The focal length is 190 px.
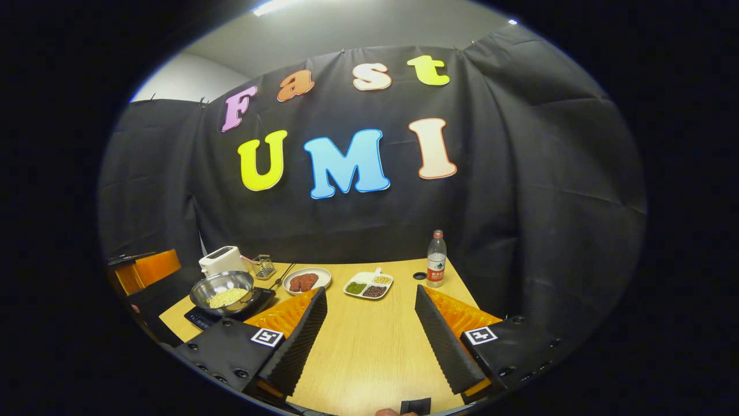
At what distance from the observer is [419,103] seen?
2.220 feet

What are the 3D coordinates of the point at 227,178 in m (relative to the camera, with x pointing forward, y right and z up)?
(0.819, -0.828, 0.221)

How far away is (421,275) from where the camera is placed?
652mm

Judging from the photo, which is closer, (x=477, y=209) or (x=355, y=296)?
(x=355, y=296)

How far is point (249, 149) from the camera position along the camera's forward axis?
76.8cm

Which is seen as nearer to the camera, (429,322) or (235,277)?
(429,322)

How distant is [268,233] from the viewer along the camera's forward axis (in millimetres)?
869

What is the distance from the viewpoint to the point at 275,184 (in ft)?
2.663

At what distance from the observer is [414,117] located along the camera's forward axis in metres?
0.695

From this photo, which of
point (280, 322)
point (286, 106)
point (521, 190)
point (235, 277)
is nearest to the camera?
point (280, 322)

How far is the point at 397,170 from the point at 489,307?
3.174 ft

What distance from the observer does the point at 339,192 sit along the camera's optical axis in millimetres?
797

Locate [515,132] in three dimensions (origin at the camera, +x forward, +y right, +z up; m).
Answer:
(0.562, 0.647, 0.408)

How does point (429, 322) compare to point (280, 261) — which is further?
point (280, 261)

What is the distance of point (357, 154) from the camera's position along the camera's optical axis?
75.5 cm

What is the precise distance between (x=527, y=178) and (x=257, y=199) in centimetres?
128.6

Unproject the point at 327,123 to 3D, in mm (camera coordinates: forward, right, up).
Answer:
(733, -199, 457)

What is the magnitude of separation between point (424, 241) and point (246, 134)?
1.111m

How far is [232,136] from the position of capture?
0.762 meters

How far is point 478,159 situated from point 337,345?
915mm

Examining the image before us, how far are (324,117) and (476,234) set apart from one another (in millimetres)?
920

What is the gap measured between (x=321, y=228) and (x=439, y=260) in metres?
0.546

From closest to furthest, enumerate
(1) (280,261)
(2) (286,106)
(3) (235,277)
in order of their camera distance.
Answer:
(3) (235,277)
(2) (286,106)
(1) (280,261)
